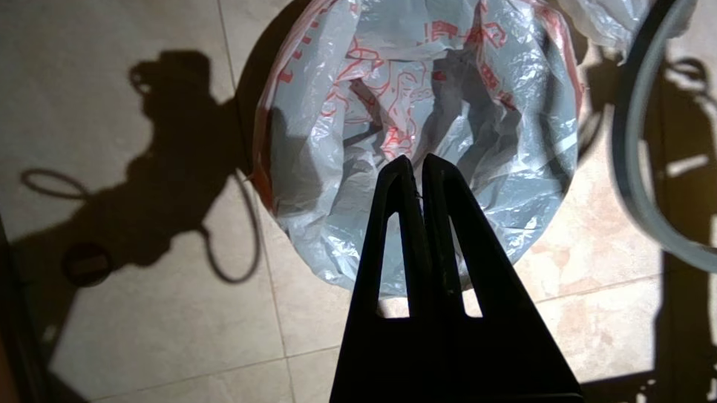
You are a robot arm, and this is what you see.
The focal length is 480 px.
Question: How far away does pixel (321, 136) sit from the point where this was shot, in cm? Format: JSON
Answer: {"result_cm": 37.1}

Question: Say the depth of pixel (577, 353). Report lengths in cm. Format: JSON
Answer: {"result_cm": 74.5}

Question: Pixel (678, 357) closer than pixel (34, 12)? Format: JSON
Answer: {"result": false}

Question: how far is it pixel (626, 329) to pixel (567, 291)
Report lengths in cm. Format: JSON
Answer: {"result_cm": 12.7}

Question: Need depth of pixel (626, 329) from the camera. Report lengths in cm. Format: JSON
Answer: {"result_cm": 75.1}

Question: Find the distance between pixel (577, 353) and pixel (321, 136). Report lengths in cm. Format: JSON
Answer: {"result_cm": 60.1}

